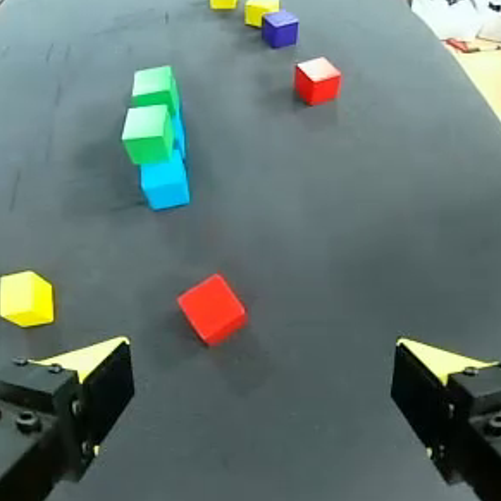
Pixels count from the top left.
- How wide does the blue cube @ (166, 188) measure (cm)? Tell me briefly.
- For the blue cube @ (166, 188), the width is 3.3 cm.
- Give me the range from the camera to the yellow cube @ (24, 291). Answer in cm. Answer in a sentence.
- The range from the camera to the yellow cube @ (24, 291) is 20.4 cm.
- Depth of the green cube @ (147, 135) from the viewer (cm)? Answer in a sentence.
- The green cube @ (147, 135) has a depth from the camera of 23.0 cm.
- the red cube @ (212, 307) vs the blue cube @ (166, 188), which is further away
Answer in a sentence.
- Between the red cube @ (212, 307) and the blue cube @ (166, 188), the greater distance from the camera belongs to the blue cube.
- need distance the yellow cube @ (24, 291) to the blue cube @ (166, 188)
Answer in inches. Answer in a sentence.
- In the real scene, the yellow cube @ (24, 291) and the blue cube @ (166, 188) are separated by 4.9 in, point to point.
